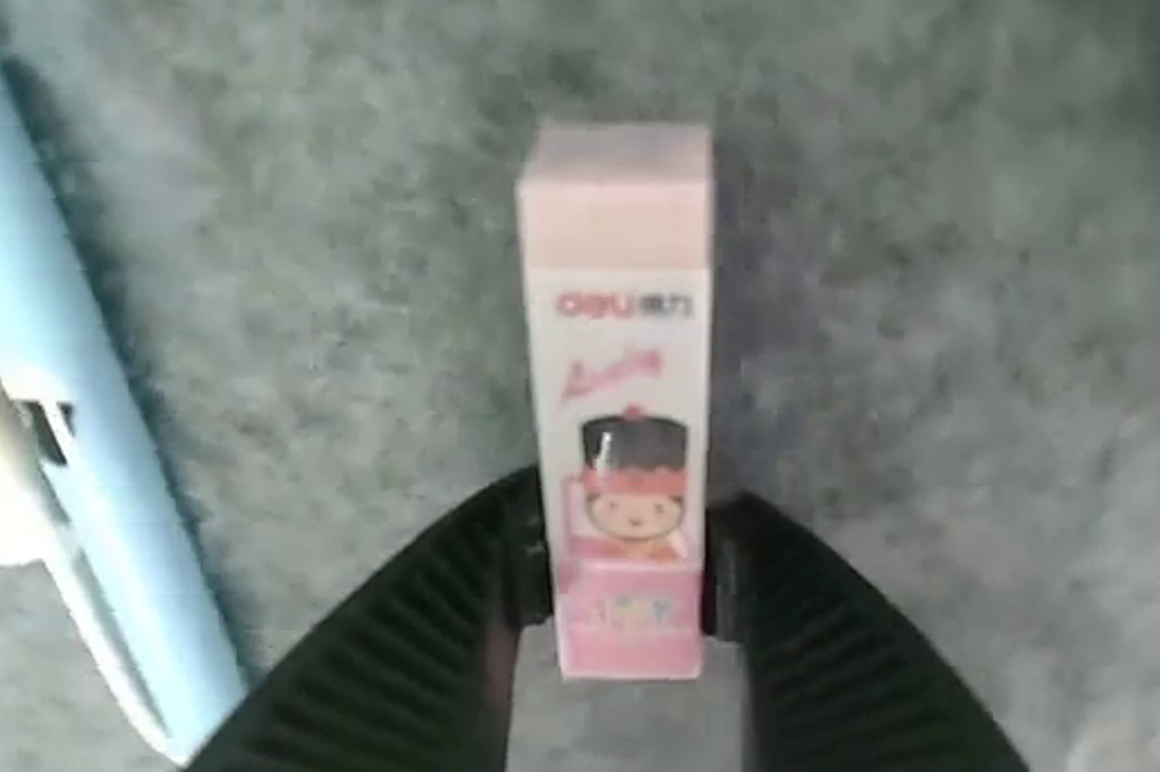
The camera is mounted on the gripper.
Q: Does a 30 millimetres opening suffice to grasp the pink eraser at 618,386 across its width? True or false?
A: true
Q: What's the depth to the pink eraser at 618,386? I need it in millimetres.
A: 94 millimetres
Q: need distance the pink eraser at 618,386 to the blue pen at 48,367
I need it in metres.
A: 0.060 metres
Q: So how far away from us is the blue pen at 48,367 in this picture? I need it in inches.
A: 4.1 inches
